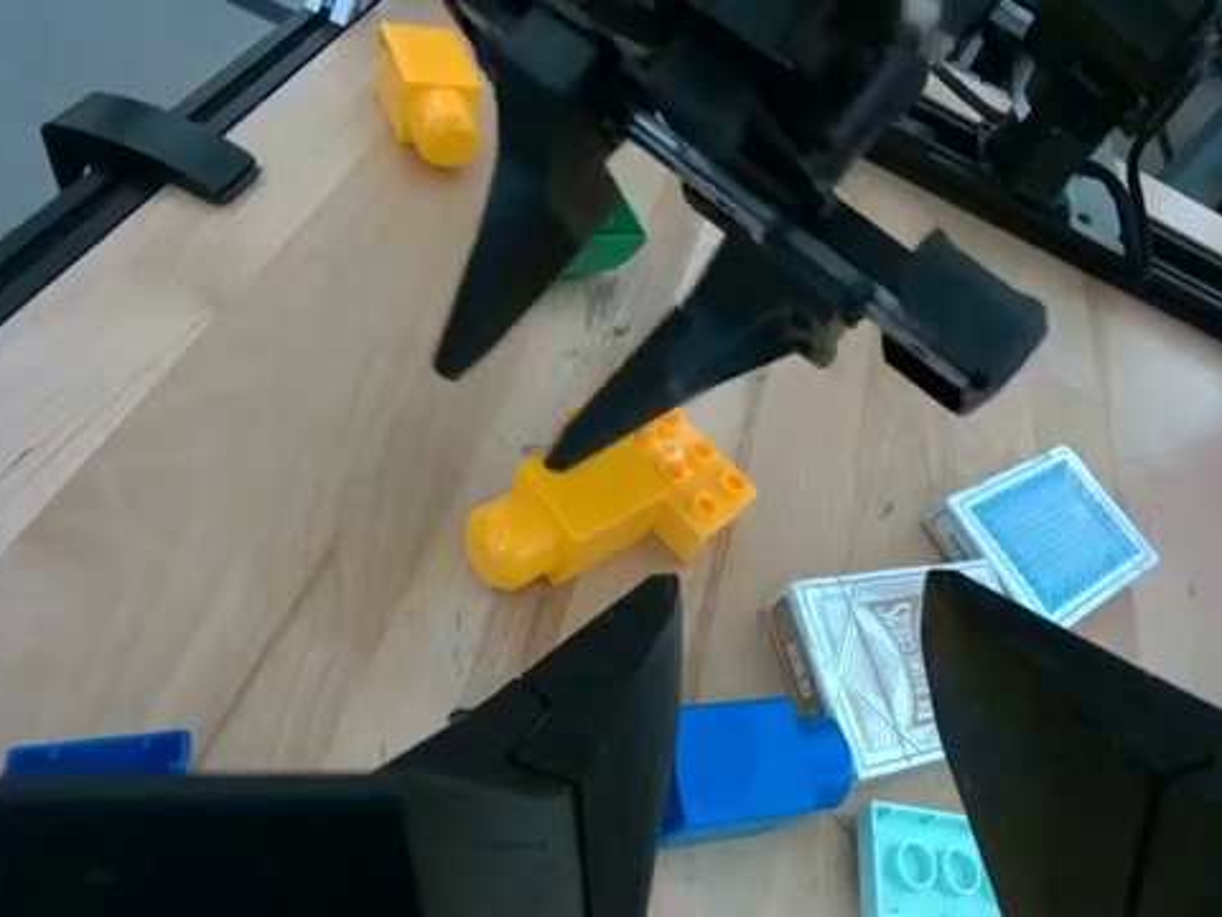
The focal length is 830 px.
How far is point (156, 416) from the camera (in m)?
0.241
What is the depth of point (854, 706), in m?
0.256
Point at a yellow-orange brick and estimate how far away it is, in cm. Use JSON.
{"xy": [602, 497], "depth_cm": 25.0}
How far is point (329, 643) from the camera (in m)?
0.225
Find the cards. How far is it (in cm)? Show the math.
Location: (1052, 531)
Edges: (990, 479), (1095, 607)
Span in pixels = √((1095 - 990)² + (607 - 479)²) = 166 px
Real span ≈ 6.4 cm
Depth = focal length × real span / span in pixels = 830 × 6.4 / 166 = 32.0 cm
